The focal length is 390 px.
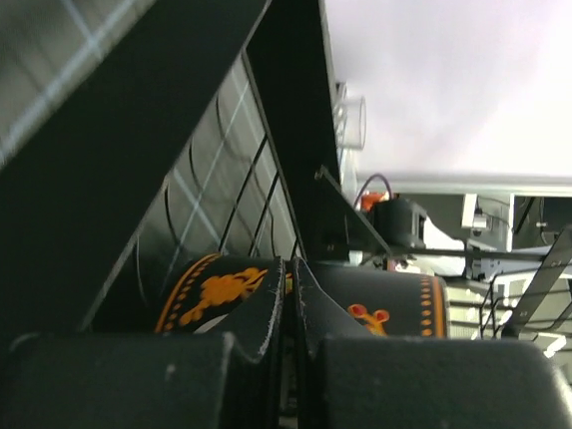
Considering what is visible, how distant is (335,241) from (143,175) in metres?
0.29

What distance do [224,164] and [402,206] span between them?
365 mm

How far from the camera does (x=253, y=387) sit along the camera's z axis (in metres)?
0.05

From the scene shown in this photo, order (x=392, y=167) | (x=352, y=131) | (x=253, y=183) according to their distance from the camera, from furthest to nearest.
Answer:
(x=392, y=167)
(x=352, y=131)
(x=253, y=183)

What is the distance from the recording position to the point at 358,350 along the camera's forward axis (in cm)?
3.3

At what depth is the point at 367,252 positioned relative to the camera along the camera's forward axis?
36.2cm

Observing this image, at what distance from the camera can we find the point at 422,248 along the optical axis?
1.871 feet

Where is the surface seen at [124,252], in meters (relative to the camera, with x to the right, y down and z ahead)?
(-0.031, 0.007, 0.075)

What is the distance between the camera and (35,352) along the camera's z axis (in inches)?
1.33

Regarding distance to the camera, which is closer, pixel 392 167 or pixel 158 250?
pixel 158 250

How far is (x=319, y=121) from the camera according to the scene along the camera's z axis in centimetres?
26.2

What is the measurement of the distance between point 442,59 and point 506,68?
0.11 m

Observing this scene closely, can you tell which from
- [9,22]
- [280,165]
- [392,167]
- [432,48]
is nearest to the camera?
[9,22]

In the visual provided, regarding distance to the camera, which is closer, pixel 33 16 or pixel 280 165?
pixel 33 16

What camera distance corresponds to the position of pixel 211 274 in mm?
191

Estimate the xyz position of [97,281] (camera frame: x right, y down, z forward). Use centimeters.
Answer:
(-3.4, 1.2, 7.1)

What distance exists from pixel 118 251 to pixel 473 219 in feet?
3.75

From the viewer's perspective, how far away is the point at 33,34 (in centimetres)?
13.1

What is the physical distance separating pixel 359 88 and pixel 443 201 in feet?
1.59

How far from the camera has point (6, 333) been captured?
0.07m

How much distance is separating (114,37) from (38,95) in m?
0.05

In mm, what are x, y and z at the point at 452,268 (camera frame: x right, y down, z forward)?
(300, 98, 695)

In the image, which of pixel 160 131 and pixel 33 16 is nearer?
pixel 160 131
